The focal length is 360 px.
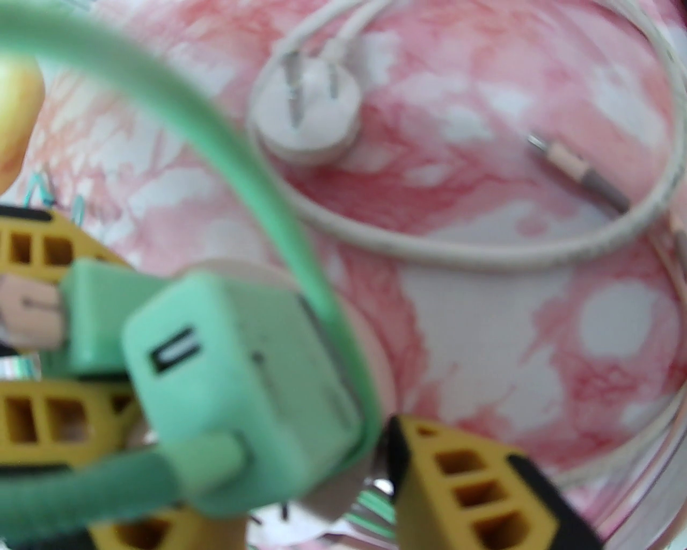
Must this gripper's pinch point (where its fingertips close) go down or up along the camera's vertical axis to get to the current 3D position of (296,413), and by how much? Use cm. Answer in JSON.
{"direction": "up", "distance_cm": 2.5}

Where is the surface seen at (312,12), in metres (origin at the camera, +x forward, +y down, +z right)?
(0.136, -0.115, -0.004)

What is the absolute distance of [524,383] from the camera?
90 millimetres

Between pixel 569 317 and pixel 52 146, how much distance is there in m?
0.44

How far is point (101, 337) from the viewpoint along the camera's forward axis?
0.199 ft

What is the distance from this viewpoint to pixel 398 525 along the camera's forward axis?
6.8 centimetres

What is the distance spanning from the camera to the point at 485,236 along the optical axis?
10.0 centimetres

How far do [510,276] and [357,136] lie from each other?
0.230 ft

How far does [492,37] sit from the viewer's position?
0.324 feet

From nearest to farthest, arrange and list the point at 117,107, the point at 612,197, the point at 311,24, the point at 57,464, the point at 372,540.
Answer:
1. the point at 57,464
2. the point at 612,197
3. the point at 372,540
4. the point at 311,24
5. the point at 117,107

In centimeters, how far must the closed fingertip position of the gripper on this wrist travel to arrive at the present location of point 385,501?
4.6

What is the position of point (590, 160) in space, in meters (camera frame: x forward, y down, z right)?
(0.084, -0.031, 0.084)

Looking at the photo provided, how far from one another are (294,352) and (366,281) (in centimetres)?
5.8

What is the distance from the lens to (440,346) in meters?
0.10

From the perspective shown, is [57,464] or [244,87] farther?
[244,87]

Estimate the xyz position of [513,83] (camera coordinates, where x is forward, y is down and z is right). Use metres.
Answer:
(0.096, -0.060, 0.065)

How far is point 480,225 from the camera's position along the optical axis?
0.10 metres

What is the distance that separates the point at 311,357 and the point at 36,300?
6.1 cm

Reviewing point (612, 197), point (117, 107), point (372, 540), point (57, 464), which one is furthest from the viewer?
point (117, 107)

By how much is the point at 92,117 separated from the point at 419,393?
0.30 metres

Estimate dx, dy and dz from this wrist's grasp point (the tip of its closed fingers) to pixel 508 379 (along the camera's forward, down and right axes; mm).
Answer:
(3, -13, 54)

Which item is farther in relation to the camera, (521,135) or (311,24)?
(311,24)

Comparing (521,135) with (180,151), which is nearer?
(521,135)

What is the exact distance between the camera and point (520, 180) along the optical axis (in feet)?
0.31

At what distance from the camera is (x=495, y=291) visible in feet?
0.32

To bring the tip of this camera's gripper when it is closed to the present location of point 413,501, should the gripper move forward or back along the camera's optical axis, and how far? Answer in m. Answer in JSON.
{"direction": "back", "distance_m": 0.031}

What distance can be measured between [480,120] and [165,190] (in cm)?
14.9
